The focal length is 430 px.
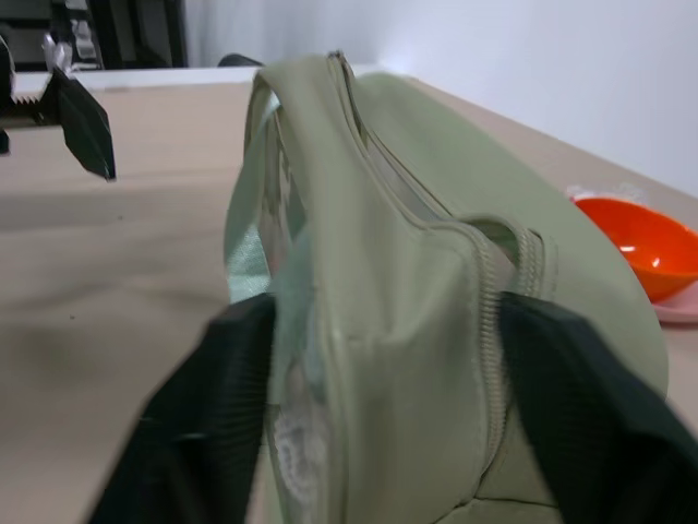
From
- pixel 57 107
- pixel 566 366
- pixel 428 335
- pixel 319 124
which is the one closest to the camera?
pixel 566 366

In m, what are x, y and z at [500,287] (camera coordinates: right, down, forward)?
(0.036, 0.006, 0.100)

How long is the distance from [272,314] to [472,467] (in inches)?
2.32

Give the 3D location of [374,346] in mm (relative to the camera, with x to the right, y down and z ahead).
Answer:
(6, 17, 85)

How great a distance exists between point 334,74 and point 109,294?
0.723 feet

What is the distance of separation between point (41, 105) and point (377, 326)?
226 millimetres

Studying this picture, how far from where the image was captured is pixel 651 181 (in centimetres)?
58.5

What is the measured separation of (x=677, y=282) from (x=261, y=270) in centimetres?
30.4

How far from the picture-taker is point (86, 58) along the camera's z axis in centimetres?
114.6

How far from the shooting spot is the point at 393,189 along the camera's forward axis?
141 mm

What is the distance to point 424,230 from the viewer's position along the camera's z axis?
113 millimetres

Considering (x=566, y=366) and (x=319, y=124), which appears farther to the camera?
(x=319, y=124)

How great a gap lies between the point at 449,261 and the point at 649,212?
382mm

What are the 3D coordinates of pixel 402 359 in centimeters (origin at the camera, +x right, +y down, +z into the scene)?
(1.2, 2.0, 8.8)

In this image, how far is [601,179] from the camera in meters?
0.57

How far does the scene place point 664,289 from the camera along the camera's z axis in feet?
1.06

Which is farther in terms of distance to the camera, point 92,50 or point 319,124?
point 92,50

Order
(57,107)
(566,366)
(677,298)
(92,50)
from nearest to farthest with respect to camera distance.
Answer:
1. (566,366)
2. (57,107)
3. (677,298)
4. (92,50)

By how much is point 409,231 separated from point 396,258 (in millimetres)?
13

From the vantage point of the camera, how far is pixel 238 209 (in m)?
0.23

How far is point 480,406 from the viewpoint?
9.9 cm

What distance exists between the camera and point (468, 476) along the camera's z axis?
10.0 centimetres
